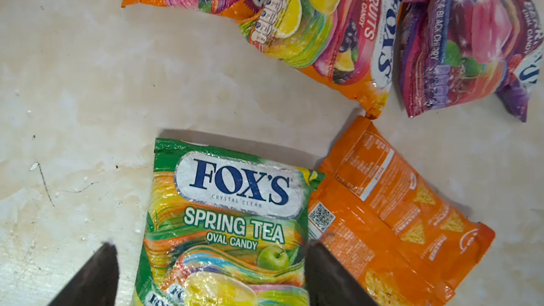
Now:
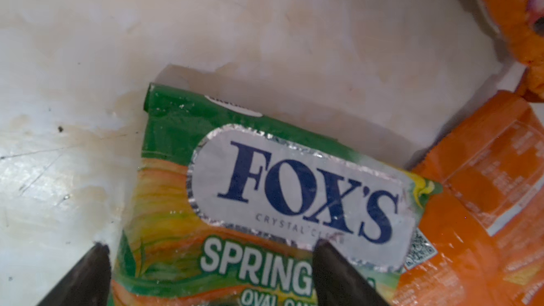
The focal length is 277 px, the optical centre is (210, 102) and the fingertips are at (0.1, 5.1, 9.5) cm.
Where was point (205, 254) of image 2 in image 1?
[186, 215]
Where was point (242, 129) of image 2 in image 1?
[198, 153]
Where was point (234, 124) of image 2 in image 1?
[194, 150]
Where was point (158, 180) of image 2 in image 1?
[160, 181]
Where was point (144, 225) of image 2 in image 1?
[156, 204]
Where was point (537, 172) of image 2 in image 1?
[381, 157]
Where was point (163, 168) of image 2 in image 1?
[163, 175]
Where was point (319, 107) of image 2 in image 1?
[247, 141]
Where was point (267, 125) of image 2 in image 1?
[211, 150]
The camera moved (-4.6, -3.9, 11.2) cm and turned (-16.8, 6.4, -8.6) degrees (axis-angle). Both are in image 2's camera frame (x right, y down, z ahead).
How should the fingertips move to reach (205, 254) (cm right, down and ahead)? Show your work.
Same point in image 1: (186, 215)
Lens distortion: small
With the camera's turn undone = (186, 215) rotated by (16.8, -6.4, 8.6) degrees = (147, 123)
Shift in y = 123 - 254 = -131 px
Pixels from centre = 123 - 102 = 21 px
Depth = (focal length * move down - pixels from centre * move ahead) / shift = (277 * (-3.9) - 21 * 11.2) / (-131) = (-1080.3 - 235.2) / (-131) = -1315.5 / (-131) = 10.0 cm
Right of the camera ≈ -0.2 cm
Down from the camera ≈ 5.1 cm
From the fingertips = (right, down, depth) - fingertips = (-0.2, 5.1, 10.0) - (0.1, 5.1, 9.5) = (-0.3, 0.0, 0.5) cm
Between the fingers? yes
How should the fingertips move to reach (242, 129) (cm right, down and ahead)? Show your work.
Same point in image 1: (198, 153)
Lens distortion: small
With the camera's turn undone = (198, 153) rotated by (16.8, -6.4, 8.6) degrees = (165, 67)
Shift in x = 165 - 242 = -77 px
Pixels from centre = 165 - 210 = -45 px
Depth = (focal length * move right - pixels from centre * move ahead) / shift = (277 * (-4.6) - (-45) * 11.2) / (-77) = (-1274.2 - (-504)) / (-77) = -770.2 / (-77) = 10.0 cm
Right of the camera = (x - centre x) * depth / focal length = (242 - 210) * 10.0 / 277 = 1.2 cm
Down from the camera = (y - centre y) * depth / focal length = (129 - 102) * 10.0 / 277 = 1.0 cm
From the fingertips = (right, down, depth) - fingertips = (1.2, 1.0, 10.0) - (0.1, 5.1, 9.5) = (1.1, -4.1, 0.5) cm
Between the fingers? no
